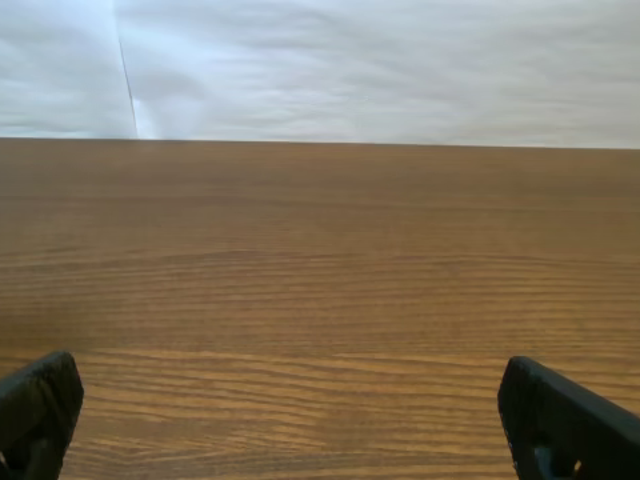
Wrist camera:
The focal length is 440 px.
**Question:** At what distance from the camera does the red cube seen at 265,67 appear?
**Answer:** I don't see any red cube in this image.

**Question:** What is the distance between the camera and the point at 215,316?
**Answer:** Approx. 0.338 m

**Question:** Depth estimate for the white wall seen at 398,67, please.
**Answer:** Approx. 0.561 m

